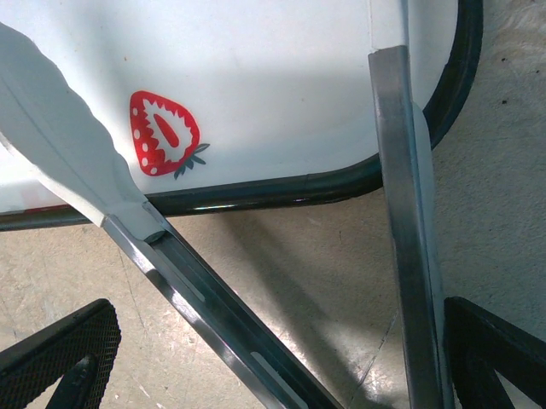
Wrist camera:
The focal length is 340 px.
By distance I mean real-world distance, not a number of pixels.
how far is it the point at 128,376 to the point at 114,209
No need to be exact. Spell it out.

nine centimetres

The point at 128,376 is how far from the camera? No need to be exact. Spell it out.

fifteen centimetres

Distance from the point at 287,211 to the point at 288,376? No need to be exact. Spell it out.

five centimetres

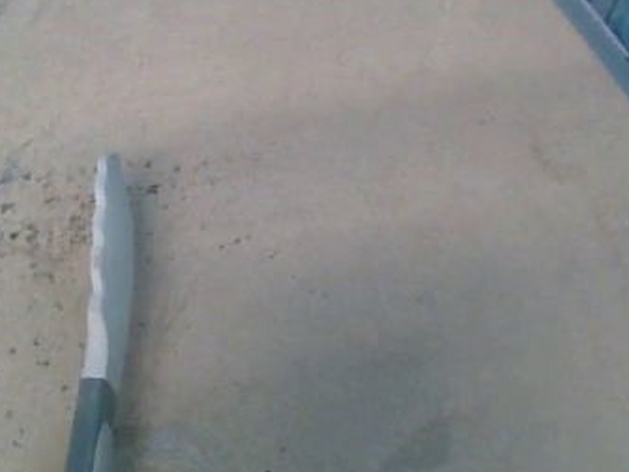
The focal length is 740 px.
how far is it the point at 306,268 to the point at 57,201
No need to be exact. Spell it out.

ten centimetres

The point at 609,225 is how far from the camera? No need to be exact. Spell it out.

thirty centimetres

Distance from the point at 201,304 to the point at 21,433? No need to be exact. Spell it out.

seven centimetres

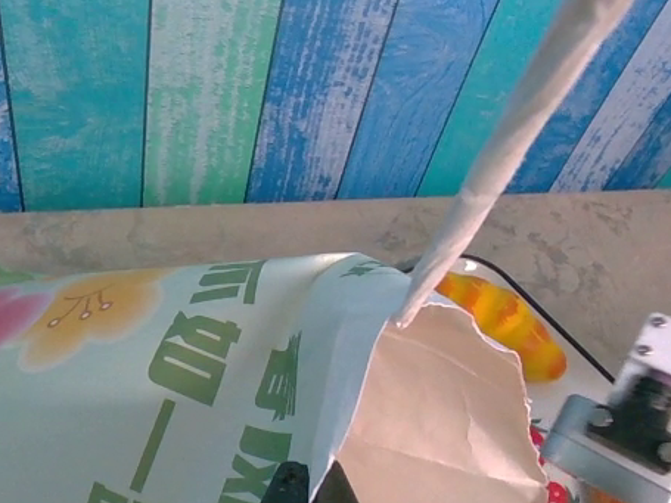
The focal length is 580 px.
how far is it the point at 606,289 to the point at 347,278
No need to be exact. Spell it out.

fifty-one centimetres

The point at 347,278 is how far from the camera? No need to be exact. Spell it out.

fifteen centimetres

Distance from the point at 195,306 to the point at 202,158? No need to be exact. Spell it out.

thirty-three centimetres

